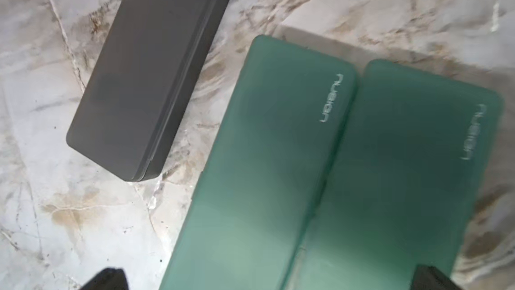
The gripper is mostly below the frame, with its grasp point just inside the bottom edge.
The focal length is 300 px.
what's the side-to-side gap from the fingers to the green case near (257,193) Answer: Left 0.9 centimetres
what sideways move puts the gripper in line with the black case near (129,114)? Answer: Left 10.0 centimetres
How much approach distance remains between the fingertips and the green case near (257,193)? Answer: About 7.3 centimetres
